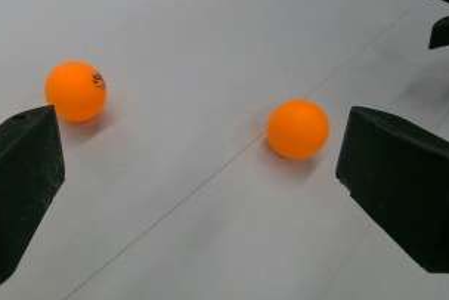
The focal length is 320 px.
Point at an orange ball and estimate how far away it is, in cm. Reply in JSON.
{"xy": [299, 124], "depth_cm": 20.1}
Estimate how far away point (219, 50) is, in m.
0.291
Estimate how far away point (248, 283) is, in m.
0.175
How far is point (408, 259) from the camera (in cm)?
19.4
